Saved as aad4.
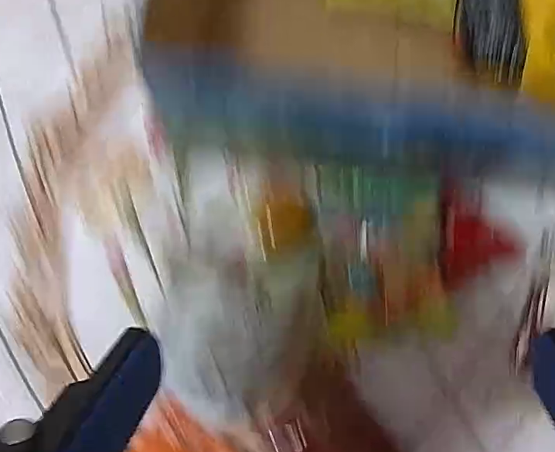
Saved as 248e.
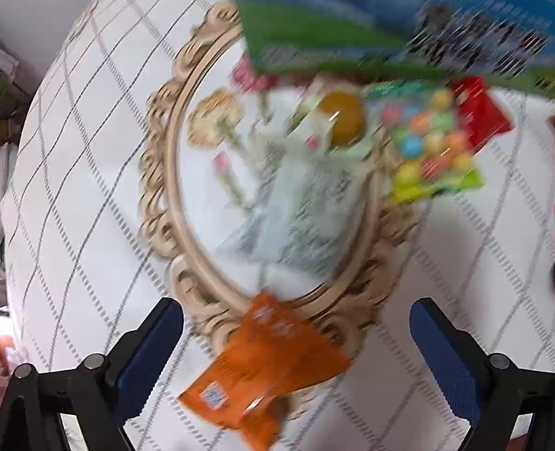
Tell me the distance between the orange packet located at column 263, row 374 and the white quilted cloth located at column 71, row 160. About 243 mm, straight-line.
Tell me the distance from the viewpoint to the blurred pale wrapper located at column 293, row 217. Approximately 177 mm.
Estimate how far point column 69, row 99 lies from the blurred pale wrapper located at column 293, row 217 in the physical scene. Estimated: 275 mm.
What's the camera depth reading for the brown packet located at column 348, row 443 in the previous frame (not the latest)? 255 mm or so.
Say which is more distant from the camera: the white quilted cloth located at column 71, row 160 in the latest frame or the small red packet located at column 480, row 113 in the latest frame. The white quilted cloth is farther.
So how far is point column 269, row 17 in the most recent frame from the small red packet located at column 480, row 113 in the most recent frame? Close to 172 mm.
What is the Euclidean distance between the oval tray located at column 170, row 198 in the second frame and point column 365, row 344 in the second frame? Around 175 mm.
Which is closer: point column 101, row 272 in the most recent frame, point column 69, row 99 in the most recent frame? point column 101, row 272 in the most recent frame
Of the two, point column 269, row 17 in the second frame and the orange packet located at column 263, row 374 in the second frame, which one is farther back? The orange packet located at column 263, row 374 in the second frame, by depth.
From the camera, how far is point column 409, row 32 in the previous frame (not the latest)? Its depth is about 283 mm.
